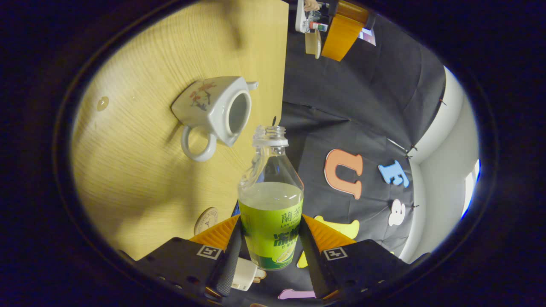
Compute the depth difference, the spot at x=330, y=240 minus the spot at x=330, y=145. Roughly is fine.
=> -759 millimeters
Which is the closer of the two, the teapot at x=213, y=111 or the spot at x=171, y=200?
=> the teapot at x=213, y=111
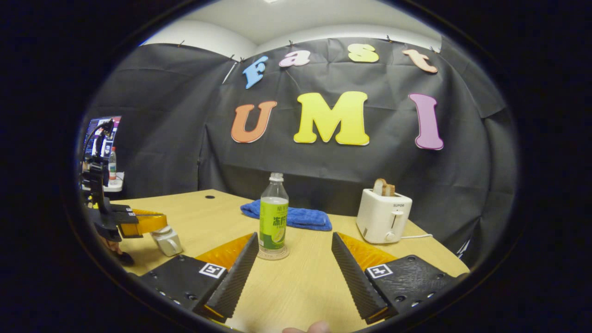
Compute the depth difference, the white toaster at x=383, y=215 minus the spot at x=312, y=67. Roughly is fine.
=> -397 millimeters
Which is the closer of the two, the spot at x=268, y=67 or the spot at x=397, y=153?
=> the spot at x=397, y=153
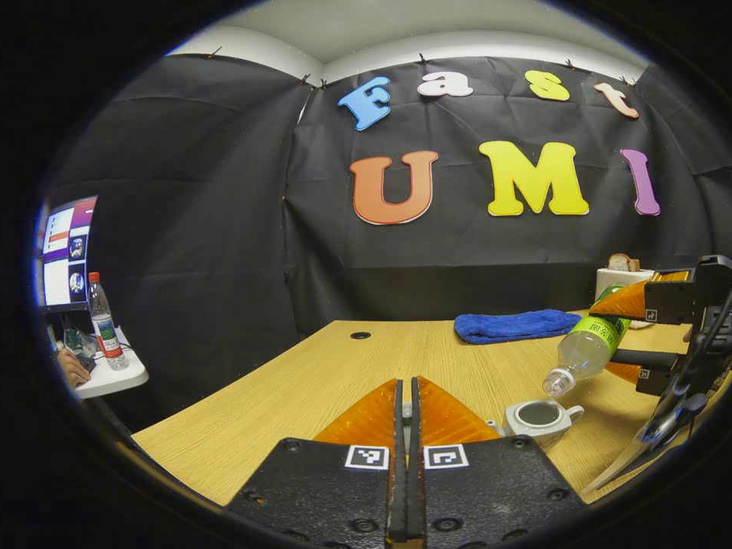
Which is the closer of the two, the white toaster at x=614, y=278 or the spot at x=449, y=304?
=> the white toaster at x=614, y=278
